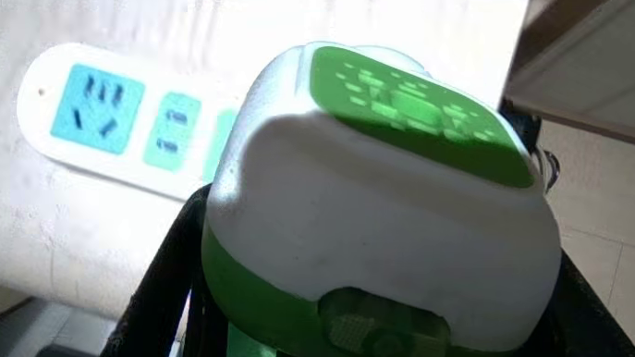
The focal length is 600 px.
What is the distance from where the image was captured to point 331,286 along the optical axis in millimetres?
84

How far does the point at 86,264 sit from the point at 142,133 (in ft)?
0.218

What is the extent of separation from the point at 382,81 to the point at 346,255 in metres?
0.035

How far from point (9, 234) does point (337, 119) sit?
242mm

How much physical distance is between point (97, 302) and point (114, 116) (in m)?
0.088

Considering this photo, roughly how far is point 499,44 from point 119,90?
18.2 cm

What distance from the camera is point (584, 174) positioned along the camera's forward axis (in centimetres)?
105.1

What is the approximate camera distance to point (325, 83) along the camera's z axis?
0.317ft

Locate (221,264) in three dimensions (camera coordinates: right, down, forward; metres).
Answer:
(-0.015, 0.013, 0.090)

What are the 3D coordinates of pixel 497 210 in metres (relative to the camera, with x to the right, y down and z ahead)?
(0.026, 0.005, 0.087)

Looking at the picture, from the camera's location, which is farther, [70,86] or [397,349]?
[70,86]

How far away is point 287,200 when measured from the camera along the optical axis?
3.30 inches

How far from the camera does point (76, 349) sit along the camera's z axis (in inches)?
30.32

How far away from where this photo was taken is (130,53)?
11.43 inches

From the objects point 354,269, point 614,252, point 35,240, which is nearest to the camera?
point 354,269

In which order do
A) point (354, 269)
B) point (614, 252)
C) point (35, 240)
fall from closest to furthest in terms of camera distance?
point (354, 269), point (35, 240), point (614, 252)

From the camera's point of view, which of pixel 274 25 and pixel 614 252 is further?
pixel 614 252

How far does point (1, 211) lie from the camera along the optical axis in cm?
27.8

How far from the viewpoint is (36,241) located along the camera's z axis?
0.910 ft

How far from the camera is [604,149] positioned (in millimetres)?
1048

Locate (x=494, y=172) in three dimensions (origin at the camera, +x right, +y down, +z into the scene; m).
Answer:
(0.027, -0.001, 0.092)

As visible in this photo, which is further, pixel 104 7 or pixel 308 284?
pixel 104 7
